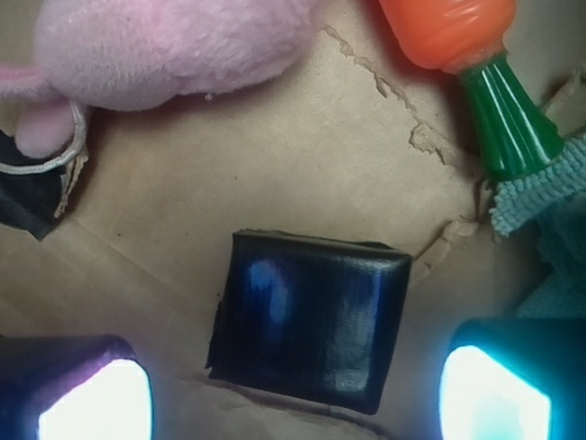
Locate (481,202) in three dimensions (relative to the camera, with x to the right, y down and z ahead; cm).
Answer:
(5.5, -0.5, 11.1)

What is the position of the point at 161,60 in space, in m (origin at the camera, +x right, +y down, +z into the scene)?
(-0.026, -0.031, 0.072)

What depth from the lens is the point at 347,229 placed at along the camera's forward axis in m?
0.12

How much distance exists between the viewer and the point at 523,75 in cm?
10.6

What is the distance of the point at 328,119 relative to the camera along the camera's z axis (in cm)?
11.2

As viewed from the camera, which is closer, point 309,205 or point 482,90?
point 482,90

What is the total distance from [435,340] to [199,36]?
0.11 metres

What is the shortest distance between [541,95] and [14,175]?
15.6 centimetres

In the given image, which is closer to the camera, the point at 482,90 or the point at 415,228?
the point at 482,90

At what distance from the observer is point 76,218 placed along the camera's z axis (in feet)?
0.38

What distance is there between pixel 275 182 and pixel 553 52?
88mm

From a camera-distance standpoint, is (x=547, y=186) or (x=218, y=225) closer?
(x=547, y=186)

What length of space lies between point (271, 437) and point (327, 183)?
0.08m

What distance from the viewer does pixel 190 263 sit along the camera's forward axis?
118mm

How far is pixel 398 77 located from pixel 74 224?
0.353 feet

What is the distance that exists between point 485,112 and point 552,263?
0.05 metres

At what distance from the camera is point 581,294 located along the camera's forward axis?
0.319 ft

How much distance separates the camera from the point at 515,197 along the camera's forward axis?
0.321ft

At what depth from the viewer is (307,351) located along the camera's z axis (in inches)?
3.76

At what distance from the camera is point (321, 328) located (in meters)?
0.10

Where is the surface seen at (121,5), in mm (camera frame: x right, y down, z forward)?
(-31, -39, 66)
